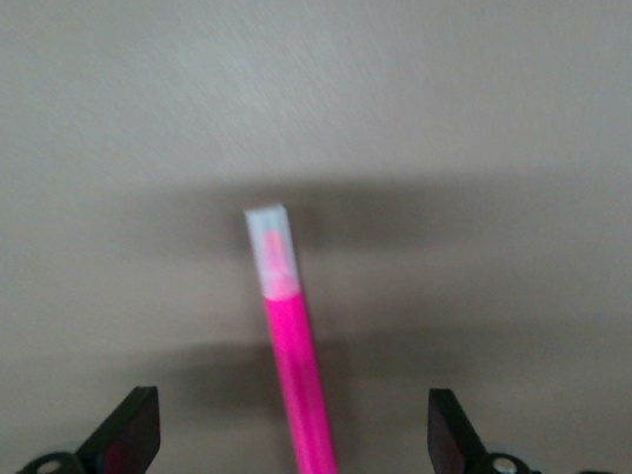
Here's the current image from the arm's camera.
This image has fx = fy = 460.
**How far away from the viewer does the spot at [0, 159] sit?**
It's roughly 0.179 metres from the lens.

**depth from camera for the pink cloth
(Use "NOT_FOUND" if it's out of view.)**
NOT_FOUND

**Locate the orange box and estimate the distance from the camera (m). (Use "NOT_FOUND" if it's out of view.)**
NOT_FOUND

